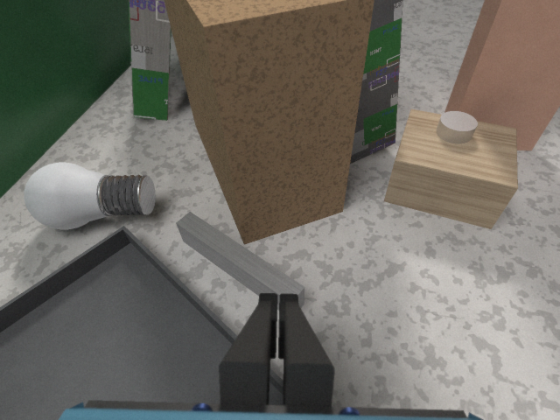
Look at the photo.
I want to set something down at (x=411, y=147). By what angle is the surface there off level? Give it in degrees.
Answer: 0
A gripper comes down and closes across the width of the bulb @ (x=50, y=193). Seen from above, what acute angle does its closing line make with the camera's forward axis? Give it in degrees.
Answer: 1
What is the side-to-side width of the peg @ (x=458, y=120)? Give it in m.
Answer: 0.022
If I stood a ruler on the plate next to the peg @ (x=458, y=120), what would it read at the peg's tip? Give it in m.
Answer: 0.010
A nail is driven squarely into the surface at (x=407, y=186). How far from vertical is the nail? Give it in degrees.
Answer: 90
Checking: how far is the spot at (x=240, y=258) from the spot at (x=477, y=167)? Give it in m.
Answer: 0.147
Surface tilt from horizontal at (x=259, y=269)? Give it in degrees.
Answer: 0
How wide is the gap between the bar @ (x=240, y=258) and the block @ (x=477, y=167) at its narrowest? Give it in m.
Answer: 0.094
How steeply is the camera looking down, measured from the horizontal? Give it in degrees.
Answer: 48
